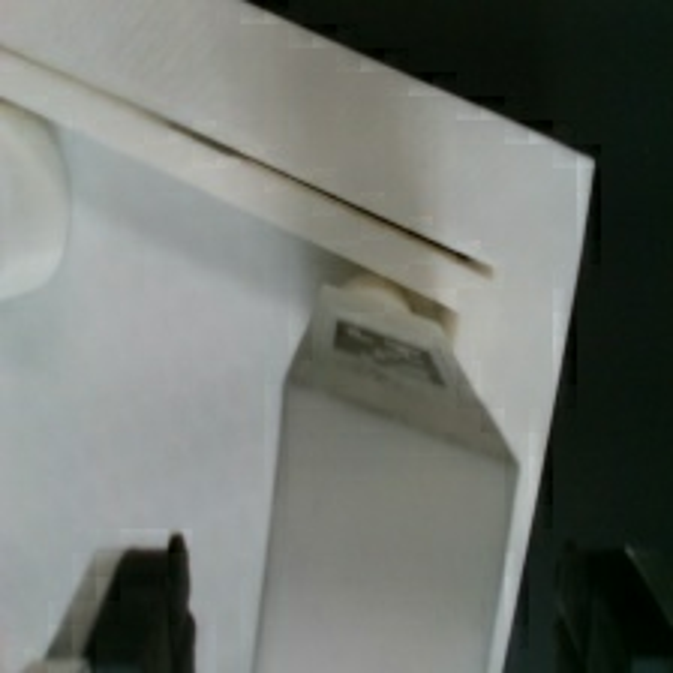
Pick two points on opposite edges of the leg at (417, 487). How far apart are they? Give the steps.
Physical size ≈ 3.0 cm
Edge pixels: (280, 472), (513, 498)
Apparent size = √((513 − 280)² + (498 − 472)²) = 234 px
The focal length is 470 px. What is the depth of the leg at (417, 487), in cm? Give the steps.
Depth = focal length × physical size ÷ apparent size = 470 × 3.0 ÷ 234 = 6.0 cm
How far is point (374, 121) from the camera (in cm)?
12.0
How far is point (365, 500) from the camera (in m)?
0.06
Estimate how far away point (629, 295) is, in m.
0.15
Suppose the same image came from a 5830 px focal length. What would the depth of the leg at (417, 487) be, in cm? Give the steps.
Depth = focal length × physical size ÷ apparent size = 5830 × 3.0 ÷ 234 = 74.7 cm
